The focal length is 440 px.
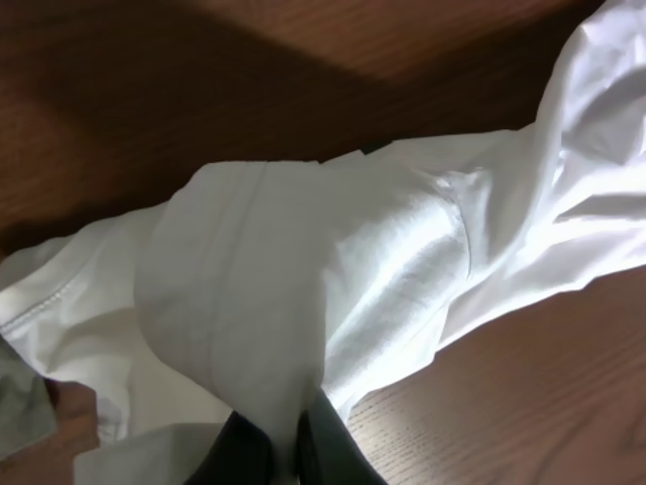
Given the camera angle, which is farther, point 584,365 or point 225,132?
point 584,365

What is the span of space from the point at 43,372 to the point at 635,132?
366mm

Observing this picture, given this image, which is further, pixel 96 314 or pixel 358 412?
pixel 358 412

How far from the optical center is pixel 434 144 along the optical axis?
0.27 m

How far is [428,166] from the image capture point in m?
0.25

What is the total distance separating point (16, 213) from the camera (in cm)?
21.9

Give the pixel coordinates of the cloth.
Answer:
(295,283)

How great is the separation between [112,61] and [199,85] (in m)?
0.05

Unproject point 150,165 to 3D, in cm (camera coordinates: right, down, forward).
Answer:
(-9.7, -4.3, 23.6)

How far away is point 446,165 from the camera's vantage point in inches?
9.83

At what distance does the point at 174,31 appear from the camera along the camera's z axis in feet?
0.76

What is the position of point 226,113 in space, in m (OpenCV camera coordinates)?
(-0.056, -0.074, 0.246)

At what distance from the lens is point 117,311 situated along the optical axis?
0.709ft

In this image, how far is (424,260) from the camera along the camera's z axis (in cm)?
24.4

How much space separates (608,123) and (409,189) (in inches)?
5.70

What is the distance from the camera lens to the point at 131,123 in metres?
0.23

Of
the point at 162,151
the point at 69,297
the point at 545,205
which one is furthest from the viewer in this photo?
the point at 545,205

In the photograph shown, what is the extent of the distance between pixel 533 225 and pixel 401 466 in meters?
0.18
